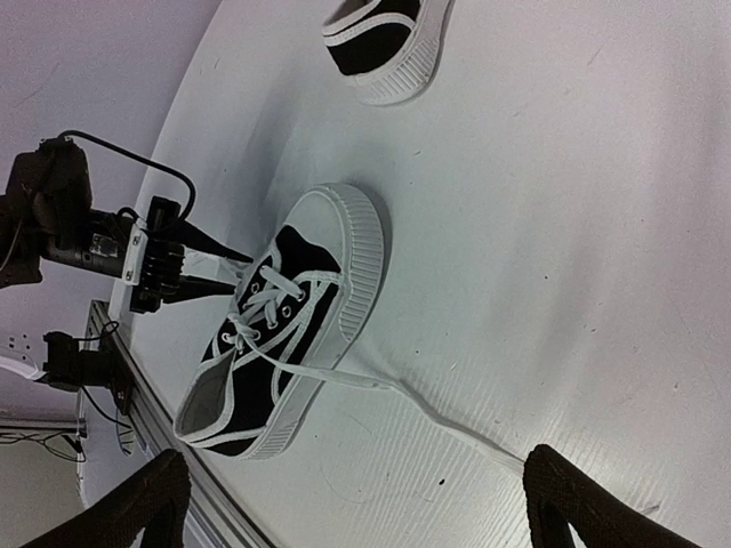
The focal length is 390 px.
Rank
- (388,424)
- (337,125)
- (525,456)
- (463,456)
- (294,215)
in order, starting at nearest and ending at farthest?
(525,456)
(463,456)
(388,424)
(294,215)
(337,125)

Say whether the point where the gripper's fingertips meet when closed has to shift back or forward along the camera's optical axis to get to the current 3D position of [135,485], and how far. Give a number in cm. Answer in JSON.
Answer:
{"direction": "back", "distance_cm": 2.3}

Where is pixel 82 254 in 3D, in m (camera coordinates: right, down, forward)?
(-0.238, -0.018, 0.284)

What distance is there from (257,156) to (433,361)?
0.993 feet

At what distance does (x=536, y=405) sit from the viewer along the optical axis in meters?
0.202

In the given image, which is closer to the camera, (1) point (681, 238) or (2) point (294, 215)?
(1) point (681, 238)

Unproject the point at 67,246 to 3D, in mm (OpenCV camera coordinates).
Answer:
(-248, -25, 275)

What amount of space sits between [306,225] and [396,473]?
190 mm

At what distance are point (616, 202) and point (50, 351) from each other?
27.92 inches

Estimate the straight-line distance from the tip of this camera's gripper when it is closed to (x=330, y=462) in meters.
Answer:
0.217

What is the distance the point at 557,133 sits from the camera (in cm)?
21.7

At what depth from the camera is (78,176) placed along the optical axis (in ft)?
0.789

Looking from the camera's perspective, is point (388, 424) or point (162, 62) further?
point (162, 62)

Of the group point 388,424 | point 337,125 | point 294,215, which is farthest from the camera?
point 337,125

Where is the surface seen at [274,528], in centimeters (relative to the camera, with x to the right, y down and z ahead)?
(-7.8, 23.9, 31.5)

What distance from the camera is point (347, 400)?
0.287 m

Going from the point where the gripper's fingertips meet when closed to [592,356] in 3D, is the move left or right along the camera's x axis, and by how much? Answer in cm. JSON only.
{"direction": "right", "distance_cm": 12.7}

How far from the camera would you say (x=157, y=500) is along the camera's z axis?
7.5 cm

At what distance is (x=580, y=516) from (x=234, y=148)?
49.2 centimetres

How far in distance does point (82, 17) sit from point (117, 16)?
2.84 inches

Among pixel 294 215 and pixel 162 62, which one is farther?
pixel 162 62

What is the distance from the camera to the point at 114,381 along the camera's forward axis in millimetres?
566

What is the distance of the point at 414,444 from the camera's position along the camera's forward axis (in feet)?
0.807

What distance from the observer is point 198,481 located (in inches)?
15.21

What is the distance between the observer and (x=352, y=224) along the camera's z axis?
0.268 metres

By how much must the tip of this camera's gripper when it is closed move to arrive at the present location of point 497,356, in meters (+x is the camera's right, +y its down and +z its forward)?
(0.082, -0.002, 0.129)

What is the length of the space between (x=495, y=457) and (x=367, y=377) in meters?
0.106
